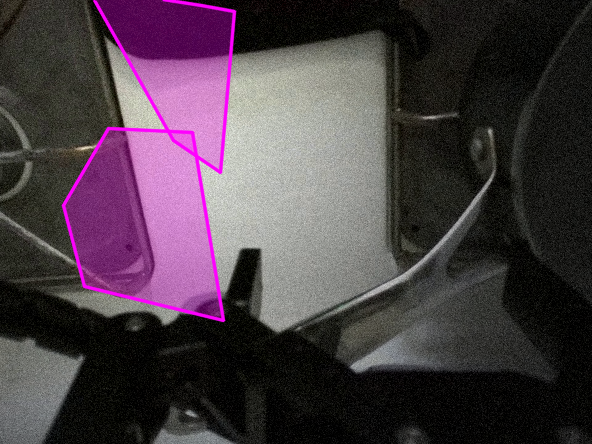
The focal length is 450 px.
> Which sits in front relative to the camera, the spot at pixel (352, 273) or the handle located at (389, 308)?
handle located at (389, 308)
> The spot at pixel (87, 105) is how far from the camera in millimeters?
287
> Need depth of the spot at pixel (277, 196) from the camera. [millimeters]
306
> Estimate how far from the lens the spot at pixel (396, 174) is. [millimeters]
300
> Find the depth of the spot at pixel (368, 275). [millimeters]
329
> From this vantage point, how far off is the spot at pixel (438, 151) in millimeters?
297
